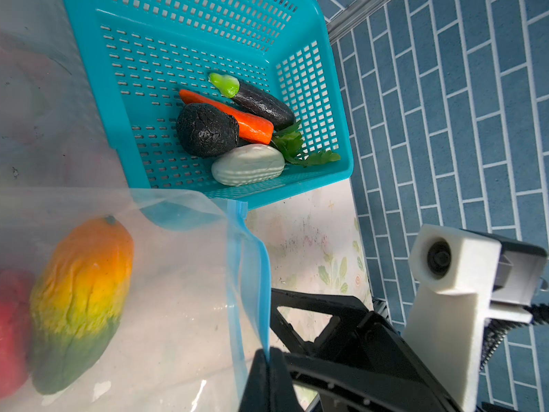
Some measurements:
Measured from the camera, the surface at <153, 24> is 290 mm away.
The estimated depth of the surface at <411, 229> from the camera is 629 mm.
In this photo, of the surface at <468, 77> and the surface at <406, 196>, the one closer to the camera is the surface at <468, 77>.
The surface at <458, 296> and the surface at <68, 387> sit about 279 mm from each other.
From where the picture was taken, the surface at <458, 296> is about 107 mm away.
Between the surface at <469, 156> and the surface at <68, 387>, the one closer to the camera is the surface at <68, 387>.
